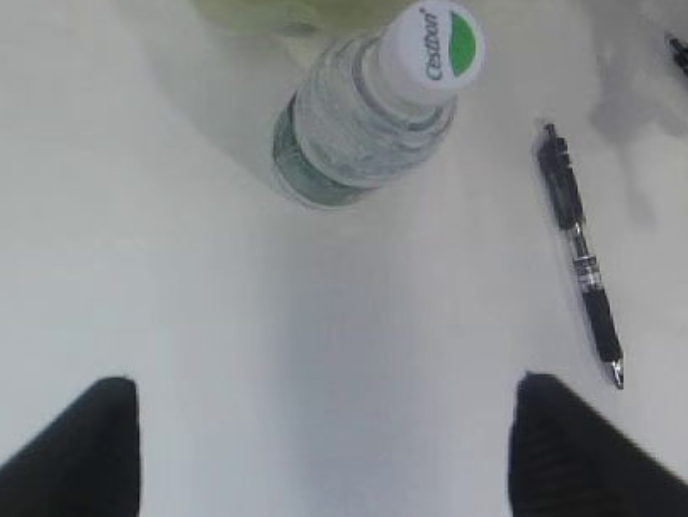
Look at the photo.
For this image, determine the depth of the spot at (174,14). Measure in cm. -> 42 cm.
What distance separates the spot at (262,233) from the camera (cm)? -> 42 cm.
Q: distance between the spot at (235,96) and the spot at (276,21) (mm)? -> 46 mm.
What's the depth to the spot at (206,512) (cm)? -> 41 cm.
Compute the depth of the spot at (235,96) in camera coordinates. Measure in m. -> 0.43 m.
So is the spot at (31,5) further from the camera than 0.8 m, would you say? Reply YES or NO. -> NO.
